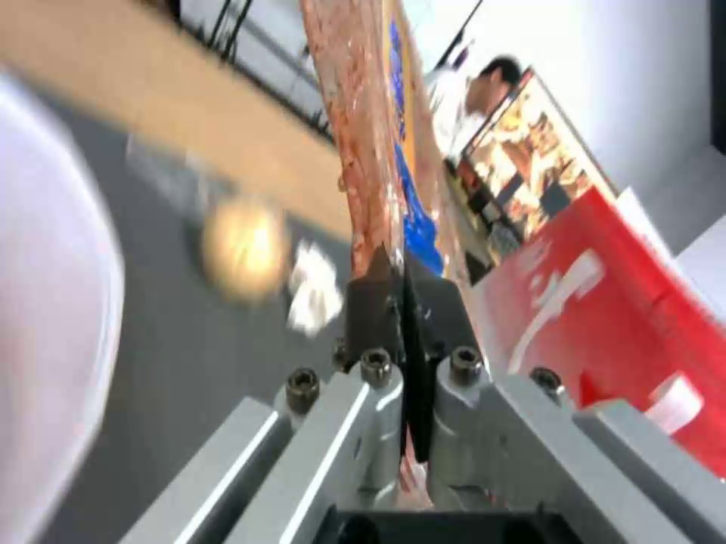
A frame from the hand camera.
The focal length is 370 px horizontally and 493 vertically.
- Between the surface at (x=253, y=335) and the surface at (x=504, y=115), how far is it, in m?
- 1.435 meters
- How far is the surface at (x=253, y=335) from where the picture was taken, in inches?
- 13.3 inches
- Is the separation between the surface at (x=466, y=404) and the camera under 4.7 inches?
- yes
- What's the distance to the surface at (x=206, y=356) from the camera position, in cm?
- 29.0 centimeters
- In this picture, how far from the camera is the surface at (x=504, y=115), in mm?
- 1492 millimeters
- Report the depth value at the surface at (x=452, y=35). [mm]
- 3112 millimeters
